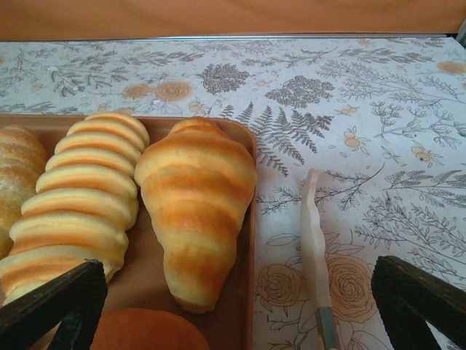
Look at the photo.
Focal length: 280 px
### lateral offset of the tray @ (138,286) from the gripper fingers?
Approximately 2.3 in to the left.

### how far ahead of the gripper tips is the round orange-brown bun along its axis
Looks like 0.3 in.

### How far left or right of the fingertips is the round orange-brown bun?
Looks like 1.9 in to the left.

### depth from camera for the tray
6.7 in or so.

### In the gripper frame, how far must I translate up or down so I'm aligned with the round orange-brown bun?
1.6 in down.

